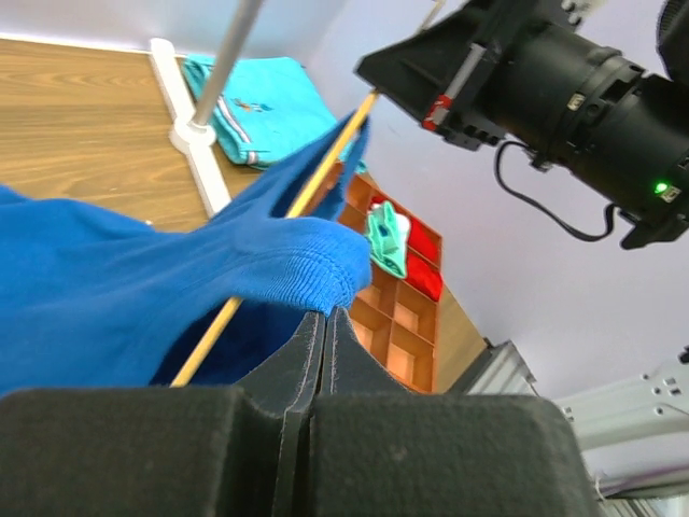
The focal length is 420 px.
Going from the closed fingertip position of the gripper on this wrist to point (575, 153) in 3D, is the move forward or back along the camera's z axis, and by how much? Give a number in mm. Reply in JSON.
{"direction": "forward", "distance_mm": 57}

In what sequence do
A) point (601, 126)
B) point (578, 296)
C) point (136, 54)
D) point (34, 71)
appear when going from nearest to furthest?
1. point (601, 126)
2. point (34, 71)
3. point (136, 54)
4. point (578, 296)

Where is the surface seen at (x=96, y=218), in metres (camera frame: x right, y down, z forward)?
(-0.270, -0.049, 0.450)

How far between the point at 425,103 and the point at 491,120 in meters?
0.04

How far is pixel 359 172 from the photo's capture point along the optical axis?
806 millimetres

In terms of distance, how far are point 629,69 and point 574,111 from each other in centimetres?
2.8

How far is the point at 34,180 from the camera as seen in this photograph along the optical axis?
458 millimetres

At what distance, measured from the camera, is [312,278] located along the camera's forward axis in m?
0.14

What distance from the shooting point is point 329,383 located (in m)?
0.08

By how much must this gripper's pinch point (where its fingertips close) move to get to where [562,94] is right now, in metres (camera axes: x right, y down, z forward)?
(0.109, -0.100, 0.051)

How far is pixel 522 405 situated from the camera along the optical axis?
33mm

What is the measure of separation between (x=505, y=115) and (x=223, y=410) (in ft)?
0.76

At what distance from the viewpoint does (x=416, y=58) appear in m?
0.26

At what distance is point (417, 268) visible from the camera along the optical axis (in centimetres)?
70.7

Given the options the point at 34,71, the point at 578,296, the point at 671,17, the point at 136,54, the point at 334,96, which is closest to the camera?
the point at 671,17

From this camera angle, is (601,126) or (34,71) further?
(34,71)

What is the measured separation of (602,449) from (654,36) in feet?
2.18

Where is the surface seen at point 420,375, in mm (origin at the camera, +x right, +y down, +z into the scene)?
(109, 167, 631)

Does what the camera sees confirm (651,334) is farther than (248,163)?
Yes

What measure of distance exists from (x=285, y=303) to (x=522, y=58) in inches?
6.79

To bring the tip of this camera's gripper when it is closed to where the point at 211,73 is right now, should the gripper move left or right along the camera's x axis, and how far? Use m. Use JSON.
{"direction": "left", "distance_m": 0.166}

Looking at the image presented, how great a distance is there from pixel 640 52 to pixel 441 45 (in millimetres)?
506

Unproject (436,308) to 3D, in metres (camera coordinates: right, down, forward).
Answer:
(0.146, 0.073, 0.691)

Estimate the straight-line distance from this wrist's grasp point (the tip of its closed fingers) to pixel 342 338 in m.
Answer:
0.04

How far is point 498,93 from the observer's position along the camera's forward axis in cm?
22.2

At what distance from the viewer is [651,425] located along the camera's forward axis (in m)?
0.40

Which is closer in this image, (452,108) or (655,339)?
(452,108)
